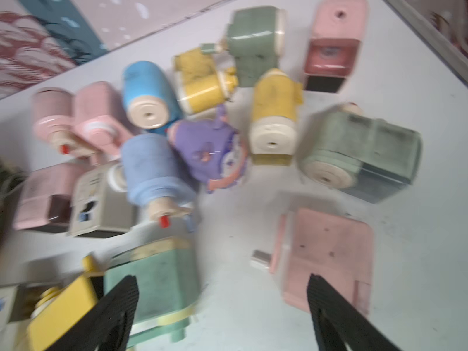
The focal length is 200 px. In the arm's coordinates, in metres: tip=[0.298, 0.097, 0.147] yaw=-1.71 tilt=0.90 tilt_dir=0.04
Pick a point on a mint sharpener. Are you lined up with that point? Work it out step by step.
Mint sharpener: pixel (156, 282)
Going straight down, the gripper lands at: (249, 276)
Error right in the image ≈ -0.082 m
Error up in the image ≈ -0.005 m
Image right, in the arm's axes = (cos(yaw), sin(yaw)) = (cos(-1.71), sin(-1.71)) = (-0.139, -0.990)
Image up, in the arm's axes = (-sin(yaw), cos(yaw)) = (0.990, -0.139)
Move = error right · image right + error up · image up = -0.082 · (-0.139, -0.990) + (-0.005) · (0.990, -0.139) = (0.006, 0.082) m
Goal = tip + move = (0.298, 0.097) + (0.006, 0.082) = (0.304, 0.179) m
Length of the move = √(0.006² + 0.082²) = 0.082 m
Lined up (within 0.02 m)? 0.082 ≥ 0.02, so no
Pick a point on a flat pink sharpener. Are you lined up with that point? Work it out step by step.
Flat pink sharpener: pixel (330, 258)
Going straight down, the gripper lands at: (249, 276)
Error right in the image ≈ 0.071 m
Error up in the image ≈ 0.014 m
Image right, in the arm's axes = (cos(yaw), sin(yaw)) = (cos(-1.71), sin(-1.71)) = (-0.139, -0.990)
Image up, in the arm's axes = (-sin(yaw), cos(yaw)) = (0.990, -0.139)
Move = error right · image right + error up · image up = 0.071 · (-0.139, -0.990) + 0.014 · (0.990, -0.139) = (0.004, -0.072) m
Goal = tip + move = (0.298, 0.097) + (0.004, -0.072) = (0.302, 0.025) m
Length of the move = √(0.004² + (-0.072)²) = 0.072 m
Lined up (within 0.02 m)? 0.072 ≥ 0.02, so no
